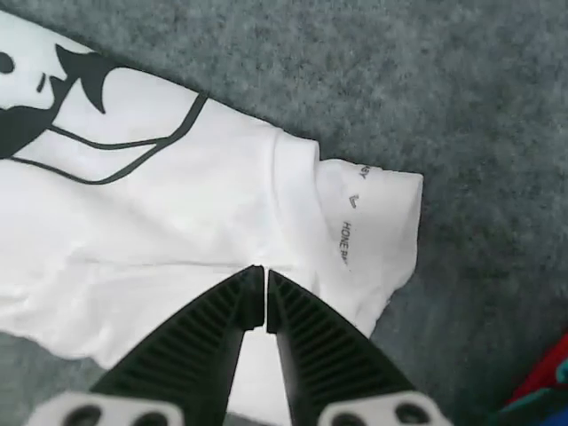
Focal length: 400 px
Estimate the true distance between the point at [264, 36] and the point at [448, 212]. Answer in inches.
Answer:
roughly 5.0 inches
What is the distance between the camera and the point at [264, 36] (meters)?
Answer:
roughly 0.193 meters
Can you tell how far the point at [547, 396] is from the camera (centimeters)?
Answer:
roughly 18.0 centimeters
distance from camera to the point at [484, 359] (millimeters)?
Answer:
roughly 215 millimeters
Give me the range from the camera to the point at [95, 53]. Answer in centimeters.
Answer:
roughly 18.3 centimeters
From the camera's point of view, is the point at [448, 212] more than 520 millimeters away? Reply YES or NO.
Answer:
NO
